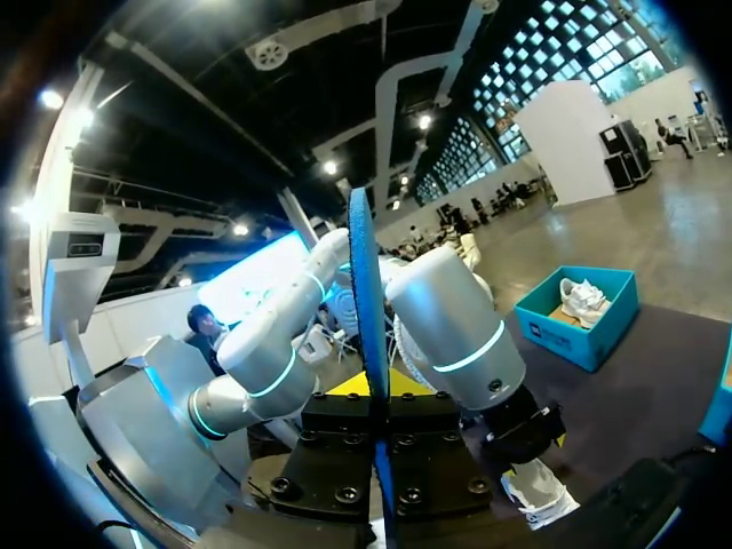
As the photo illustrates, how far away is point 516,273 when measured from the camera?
3406 millimetres

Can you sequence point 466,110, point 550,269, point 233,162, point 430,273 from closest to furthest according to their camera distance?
point 430,273, point 550,269, point 233,162, point 466,110

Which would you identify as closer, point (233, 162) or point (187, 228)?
point (233, 162)

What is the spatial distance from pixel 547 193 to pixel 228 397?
748.3cm

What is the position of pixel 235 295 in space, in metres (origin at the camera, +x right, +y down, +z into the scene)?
(-1.191, 0.116, 1.689)

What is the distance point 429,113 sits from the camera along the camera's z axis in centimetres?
545.6

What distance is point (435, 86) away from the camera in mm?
4506

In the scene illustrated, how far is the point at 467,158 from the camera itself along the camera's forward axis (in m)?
6.54

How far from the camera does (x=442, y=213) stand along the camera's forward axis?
697.6cm

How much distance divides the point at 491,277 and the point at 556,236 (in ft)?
5.20

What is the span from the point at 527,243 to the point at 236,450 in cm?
523.8

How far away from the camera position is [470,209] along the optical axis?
6.90 metres

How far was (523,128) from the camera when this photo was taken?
4.50 m

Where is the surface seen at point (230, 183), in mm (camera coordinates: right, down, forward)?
(-3404, -2194, 4303)

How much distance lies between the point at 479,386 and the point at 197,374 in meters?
0.58

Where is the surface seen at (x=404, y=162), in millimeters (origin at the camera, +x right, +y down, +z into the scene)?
(691, -3705, 6888)

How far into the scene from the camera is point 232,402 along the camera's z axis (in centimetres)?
33.4

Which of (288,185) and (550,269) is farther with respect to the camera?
(288,185)

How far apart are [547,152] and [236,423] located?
264.62 inches

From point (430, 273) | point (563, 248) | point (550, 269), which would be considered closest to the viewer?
point (430, 273)

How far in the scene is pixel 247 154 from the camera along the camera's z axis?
3.99 metres

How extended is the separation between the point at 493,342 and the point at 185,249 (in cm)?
651.5

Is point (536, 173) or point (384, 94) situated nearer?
point (384, 94)
